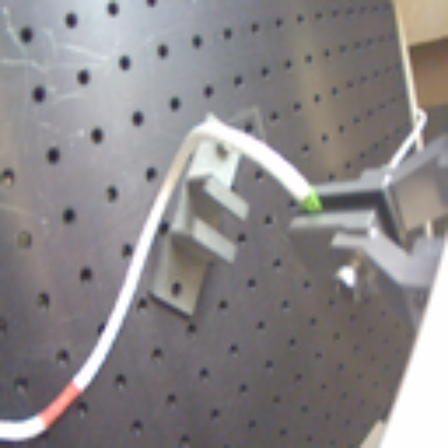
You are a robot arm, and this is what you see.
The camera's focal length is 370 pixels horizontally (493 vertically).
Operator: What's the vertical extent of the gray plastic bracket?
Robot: 29 millimetres
